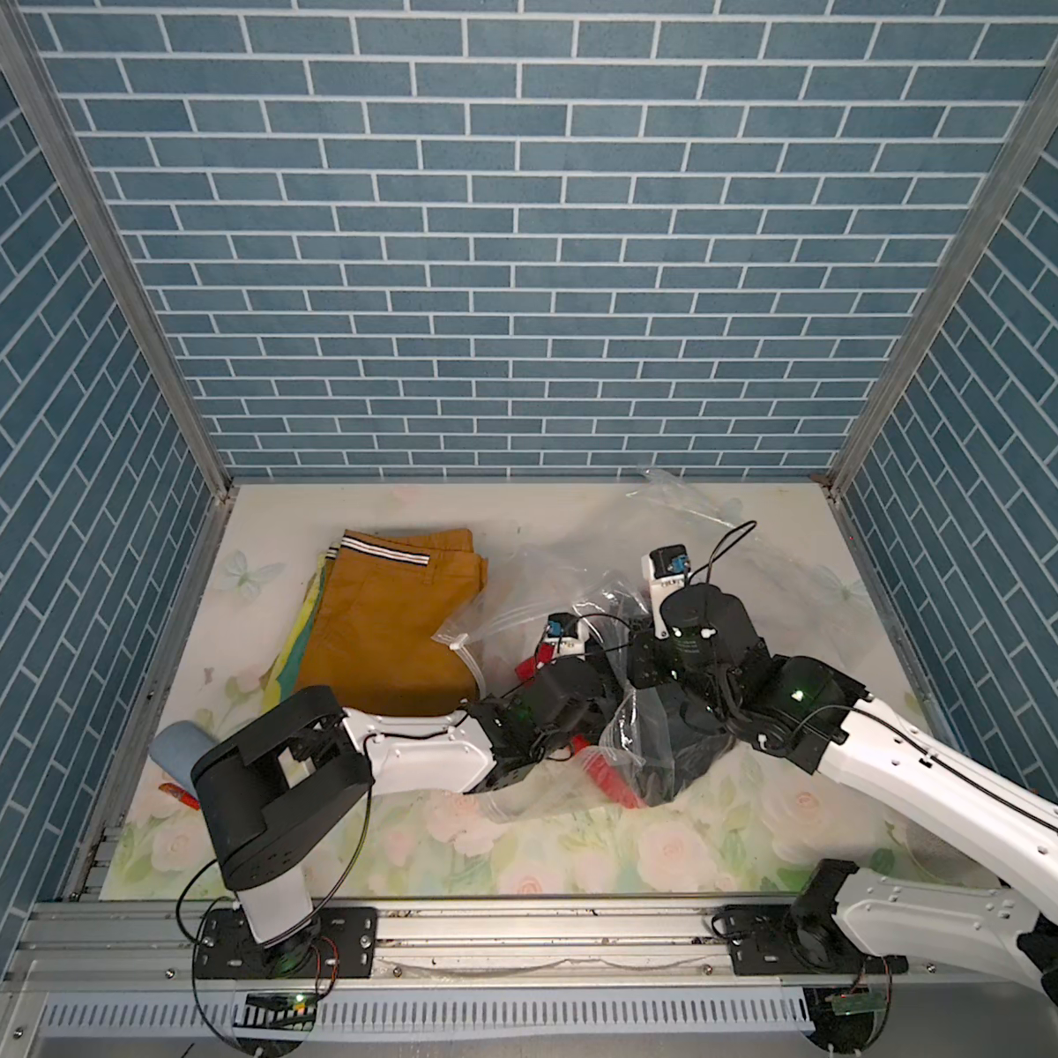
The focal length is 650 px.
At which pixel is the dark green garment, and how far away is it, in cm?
(286, 689), 87.4 cm
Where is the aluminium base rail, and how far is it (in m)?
(455, 979), 0.731 m
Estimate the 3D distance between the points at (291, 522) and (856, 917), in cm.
99.2
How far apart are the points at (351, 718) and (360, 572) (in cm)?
43.9
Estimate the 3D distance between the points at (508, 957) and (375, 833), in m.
0.217
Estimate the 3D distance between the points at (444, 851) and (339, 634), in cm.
31.4
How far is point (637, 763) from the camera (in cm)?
74.9
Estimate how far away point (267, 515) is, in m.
1.186
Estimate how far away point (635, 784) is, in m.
0.776
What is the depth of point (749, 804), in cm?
86.2
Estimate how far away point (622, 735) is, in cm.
75.4
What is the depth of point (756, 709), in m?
0.532
